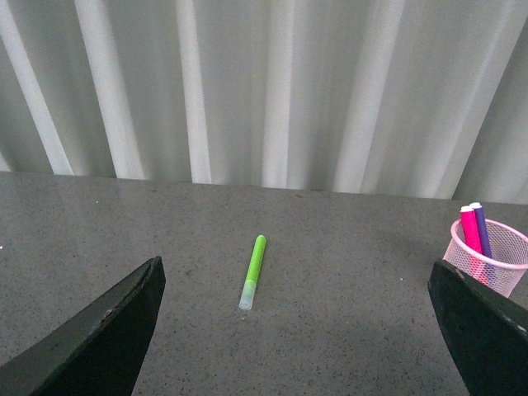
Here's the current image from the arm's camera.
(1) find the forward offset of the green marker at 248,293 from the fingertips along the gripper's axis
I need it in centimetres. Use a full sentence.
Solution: The gripper's remaining advance to be level with the green marker at 248,293 is 22.4 cm.
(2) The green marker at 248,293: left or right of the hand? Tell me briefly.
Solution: The green marker at 248,293 lies to the gripper's left.
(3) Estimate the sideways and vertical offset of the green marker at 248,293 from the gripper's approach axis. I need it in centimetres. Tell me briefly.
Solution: It's 2.7 cm to the left and 23.6 cm down.
